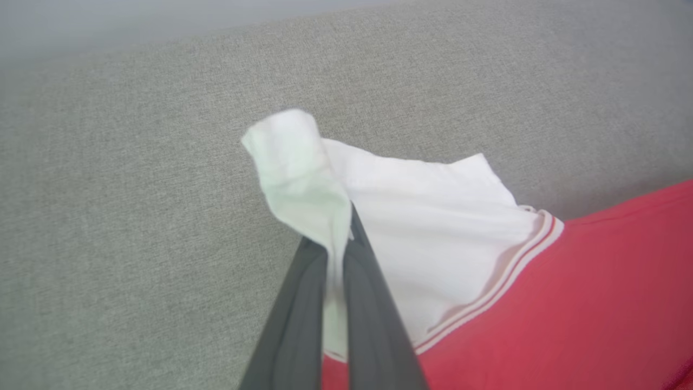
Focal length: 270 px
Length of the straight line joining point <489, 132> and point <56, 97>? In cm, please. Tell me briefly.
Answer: From point <489, 132> to point <56, 97> it is 37.0cm.
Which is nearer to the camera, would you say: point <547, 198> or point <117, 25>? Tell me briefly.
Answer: Between point <117, 25> and point <547, 198>, the nearer to the camera turns out to be point <547, 198>.
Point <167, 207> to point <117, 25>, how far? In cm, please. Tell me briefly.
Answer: The distance from point <167, 207> to point <117, 25> is 31.7cm.
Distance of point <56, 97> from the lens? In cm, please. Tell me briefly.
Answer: In camera coordinates, point <56, 97> has a depth of 20.8cm.
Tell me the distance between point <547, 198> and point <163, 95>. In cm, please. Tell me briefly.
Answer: Point <547, 198> and point <163, 95> sit about 33.5cm from each other.
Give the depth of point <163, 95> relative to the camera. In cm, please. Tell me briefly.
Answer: Point <163, 95> lies at roughly 21.6cm from the camera.
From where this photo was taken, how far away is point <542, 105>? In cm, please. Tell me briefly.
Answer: Seen from the camera, point <542, 105> lies at a depth of 25.5cm.
